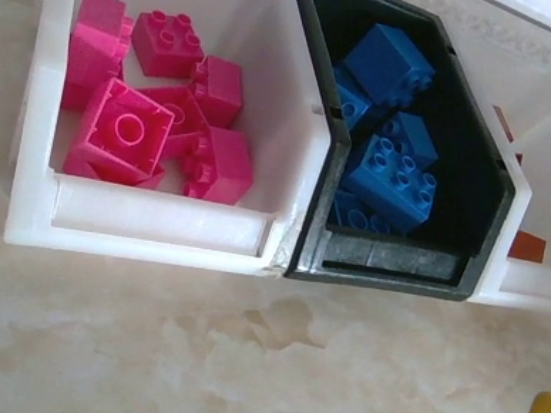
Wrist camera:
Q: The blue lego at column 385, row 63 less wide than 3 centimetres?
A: no
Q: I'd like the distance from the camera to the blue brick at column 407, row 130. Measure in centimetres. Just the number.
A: 32.9
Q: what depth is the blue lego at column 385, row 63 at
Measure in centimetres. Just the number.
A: 33.8
